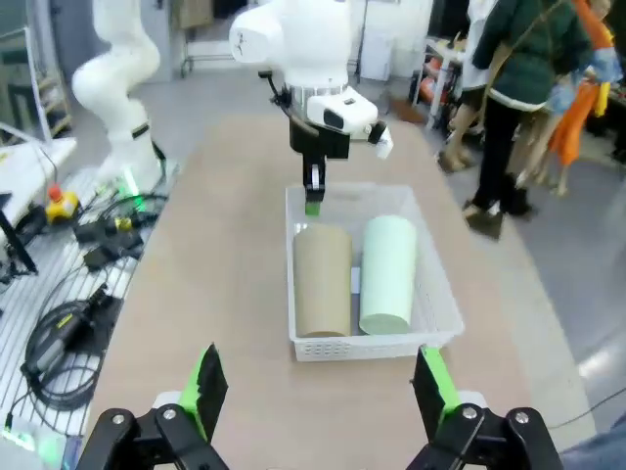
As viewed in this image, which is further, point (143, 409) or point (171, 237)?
point (171, 237)

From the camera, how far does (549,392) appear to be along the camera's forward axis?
1.254 m

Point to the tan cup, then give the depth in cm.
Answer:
[323,279], 43.9 cm

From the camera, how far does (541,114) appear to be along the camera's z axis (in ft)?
5.693

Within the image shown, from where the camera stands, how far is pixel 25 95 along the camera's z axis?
0.670 meters

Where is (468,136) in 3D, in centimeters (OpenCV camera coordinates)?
(129.2, -92.7, 275.8)

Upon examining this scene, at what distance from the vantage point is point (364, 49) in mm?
3289

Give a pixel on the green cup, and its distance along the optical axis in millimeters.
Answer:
(388, 275), 447 millimeters

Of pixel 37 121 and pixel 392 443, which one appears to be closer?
pixel 392 443

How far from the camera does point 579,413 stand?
3.811 feet

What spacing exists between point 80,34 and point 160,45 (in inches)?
50.65

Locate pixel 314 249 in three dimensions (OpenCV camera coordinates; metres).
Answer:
(-0.003, 0.005, 0.461)

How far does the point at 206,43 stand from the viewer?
3.318 m

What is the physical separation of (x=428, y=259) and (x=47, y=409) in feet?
2.299

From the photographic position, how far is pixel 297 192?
57.8cm

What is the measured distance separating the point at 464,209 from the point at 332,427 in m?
2.025

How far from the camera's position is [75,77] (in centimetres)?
57.6

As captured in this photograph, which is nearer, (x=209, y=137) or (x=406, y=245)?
(x=406, y=245)

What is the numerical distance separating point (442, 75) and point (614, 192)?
2.099 m

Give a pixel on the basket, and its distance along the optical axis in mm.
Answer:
(372,345), 397 mm
